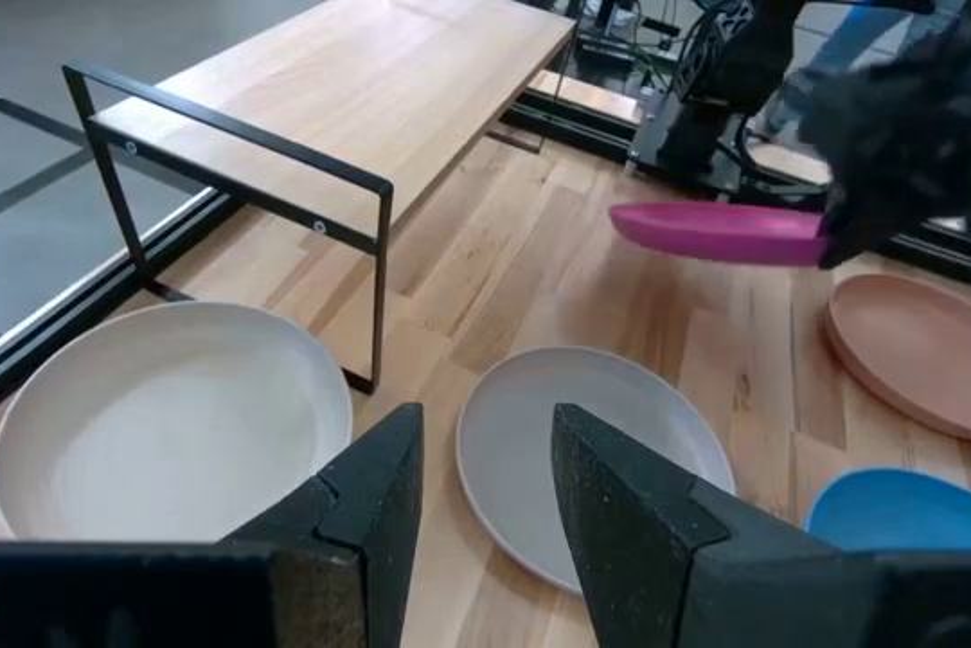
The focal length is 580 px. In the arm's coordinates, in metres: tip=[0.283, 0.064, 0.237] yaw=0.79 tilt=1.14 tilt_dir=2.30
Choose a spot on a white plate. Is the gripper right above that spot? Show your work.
White plate: at (177, 420)
Spot straight below the gripper: below the picture
Gap right in the picture ≈ -0.156 m
Gap up in the picture ≈ 0.165 m
Picture right, in the arm's axes = (cos(yaw), sin(yaw)) = (cos(0.79), sin(0.79)) = (0.704, 0.710)
Picture up, in the arm's axes = (-sin(yaw), cos(yaw)) = (-0.710, 0.704)
Move = gap right × picture right + gap up × picture up = -0.156 × (0.704, 0.710) + 0.165 × (-0.710, 0.704) = (-0.227, 0.005) m
Target = tip + move = (0.283, 0.064) + (-0.227, 0.005) = (0.056, 0.069) m
Length of the move = √((-0.227)² + 0.005²) = 0.227 m
Lined up (within 0.02 m)? 0.227 ≥ 0.02, so no
